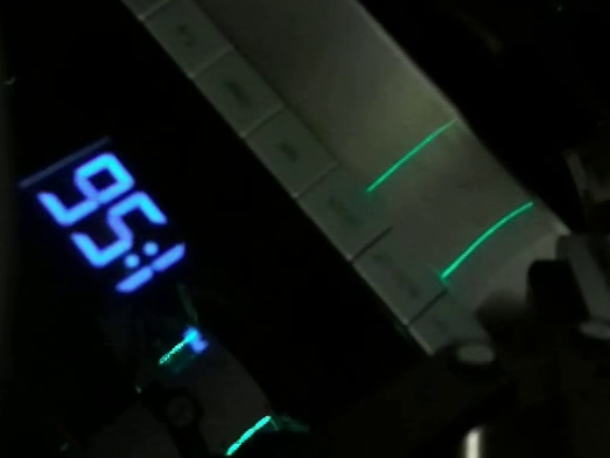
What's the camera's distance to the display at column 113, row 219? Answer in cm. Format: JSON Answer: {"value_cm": 16.2}
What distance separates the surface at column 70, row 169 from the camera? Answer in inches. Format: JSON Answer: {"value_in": 6.5}
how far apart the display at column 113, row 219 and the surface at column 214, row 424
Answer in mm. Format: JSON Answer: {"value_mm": 41}
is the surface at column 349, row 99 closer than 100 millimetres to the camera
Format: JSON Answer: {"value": false}
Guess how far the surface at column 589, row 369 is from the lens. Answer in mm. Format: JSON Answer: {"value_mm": 115}
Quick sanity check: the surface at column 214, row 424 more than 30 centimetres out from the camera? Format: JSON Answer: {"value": false}
